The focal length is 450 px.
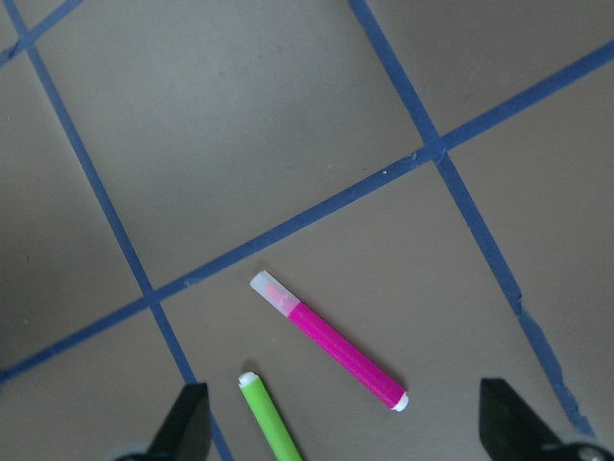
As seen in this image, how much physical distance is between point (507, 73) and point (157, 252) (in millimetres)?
274

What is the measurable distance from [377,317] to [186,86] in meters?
0.216

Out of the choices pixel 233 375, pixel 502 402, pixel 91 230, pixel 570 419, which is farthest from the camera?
pixel 91 230

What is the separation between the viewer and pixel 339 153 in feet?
0.991

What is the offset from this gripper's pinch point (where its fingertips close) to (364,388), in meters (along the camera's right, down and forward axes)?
(0.026, 0.052, 0.149)

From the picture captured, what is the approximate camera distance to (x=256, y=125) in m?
0.317

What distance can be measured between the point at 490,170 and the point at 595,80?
2.98 inches

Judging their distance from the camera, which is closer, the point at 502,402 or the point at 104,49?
the point at 502,402

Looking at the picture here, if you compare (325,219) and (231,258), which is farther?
(231,258)

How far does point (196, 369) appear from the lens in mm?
345

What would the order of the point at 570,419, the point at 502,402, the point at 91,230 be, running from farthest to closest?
the point at 91,230 > the point at 570,419 > the point at 502,402

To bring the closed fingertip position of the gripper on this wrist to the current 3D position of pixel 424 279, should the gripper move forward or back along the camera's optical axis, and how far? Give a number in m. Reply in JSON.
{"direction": "forward", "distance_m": 0.132}

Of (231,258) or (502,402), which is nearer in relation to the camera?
(502,402)

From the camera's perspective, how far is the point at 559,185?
267 millimetres

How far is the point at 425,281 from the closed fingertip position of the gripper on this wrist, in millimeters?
149

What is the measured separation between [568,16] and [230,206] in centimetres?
24.4

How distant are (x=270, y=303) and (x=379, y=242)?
9.1 centimetres

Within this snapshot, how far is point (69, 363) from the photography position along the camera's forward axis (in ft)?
1.241

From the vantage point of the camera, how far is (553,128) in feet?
0.871

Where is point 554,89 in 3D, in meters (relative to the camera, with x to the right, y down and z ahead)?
(0.146, -0.083, 0.264)

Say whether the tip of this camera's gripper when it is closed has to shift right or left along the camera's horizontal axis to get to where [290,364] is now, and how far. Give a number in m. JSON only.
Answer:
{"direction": "left", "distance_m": 0.025}

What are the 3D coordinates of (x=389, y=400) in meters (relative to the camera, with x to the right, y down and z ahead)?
(0.052, 0.112, 0.292)

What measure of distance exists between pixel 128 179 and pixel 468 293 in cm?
26.5

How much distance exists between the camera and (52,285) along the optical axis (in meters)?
0.378

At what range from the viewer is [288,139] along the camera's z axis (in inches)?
12.26

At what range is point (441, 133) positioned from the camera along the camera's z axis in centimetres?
28.3

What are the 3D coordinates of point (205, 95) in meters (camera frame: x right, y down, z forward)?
(-0.075, -0.099, 0.326)
